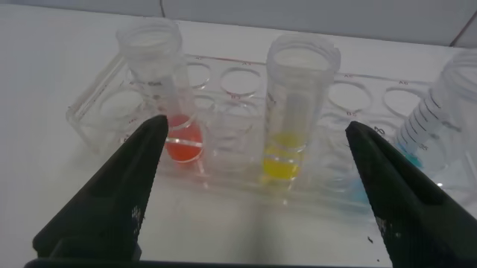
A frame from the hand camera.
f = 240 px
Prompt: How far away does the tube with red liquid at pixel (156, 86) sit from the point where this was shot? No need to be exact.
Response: 12 centimeters

